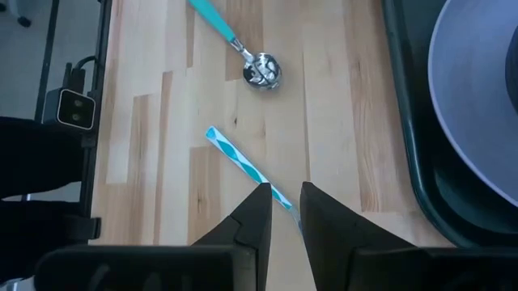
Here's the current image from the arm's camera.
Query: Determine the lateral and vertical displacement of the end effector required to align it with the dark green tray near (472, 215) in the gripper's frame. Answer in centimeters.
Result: right: 15.5 / down: 6.6
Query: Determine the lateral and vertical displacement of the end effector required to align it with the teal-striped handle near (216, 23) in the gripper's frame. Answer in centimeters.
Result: left: 6.2 / up: 8.3
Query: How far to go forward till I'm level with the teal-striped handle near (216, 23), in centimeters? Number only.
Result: 23.9
